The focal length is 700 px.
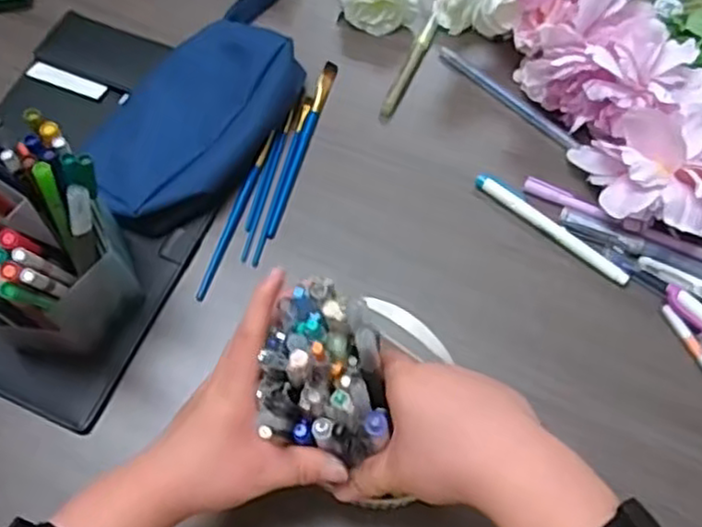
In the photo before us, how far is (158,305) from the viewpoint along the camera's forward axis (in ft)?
1.771

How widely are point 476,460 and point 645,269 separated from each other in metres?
0.280

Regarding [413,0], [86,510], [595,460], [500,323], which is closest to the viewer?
[86,510]

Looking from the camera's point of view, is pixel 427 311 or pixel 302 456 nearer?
pixel 302 456

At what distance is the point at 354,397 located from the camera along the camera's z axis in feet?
1.202

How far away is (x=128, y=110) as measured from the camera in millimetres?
590

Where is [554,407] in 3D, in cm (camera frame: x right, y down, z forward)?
(14.8, 10.5, 51.7)

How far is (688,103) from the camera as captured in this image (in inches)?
21.16

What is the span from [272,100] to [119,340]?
229 millimetres

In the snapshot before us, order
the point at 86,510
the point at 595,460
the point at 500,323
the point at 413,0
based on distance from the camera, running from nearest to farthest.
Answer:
the point at 86,510 < the point at 595,460 < the point at 500,323 < the point at 413,0

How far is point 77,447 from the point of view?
0.498 m

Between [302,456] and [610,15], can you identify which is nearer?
[302,456]

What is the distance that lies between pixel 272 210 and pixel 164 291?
0.108 metres

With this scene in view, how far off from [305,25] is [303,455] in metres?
0.437

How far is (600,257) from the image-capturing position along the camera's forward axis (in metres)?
0.543

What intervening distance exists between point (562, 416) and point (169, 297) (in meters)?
0.307

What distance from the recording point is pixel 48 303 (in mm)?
442

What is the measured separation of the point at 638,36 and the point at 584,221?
0.156 metres

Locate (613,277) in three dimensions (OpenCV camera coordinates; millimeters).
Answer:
(199, 10, 538)

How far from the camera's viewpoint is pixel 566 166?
0.586 meters

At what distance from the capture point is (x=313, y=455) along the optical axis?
38.0 centimetres

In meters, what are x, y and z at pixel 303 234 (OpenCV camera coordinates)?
(-0.039, -0.023, 0.570)

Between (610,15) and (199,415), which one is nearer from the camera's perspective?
(199,415)
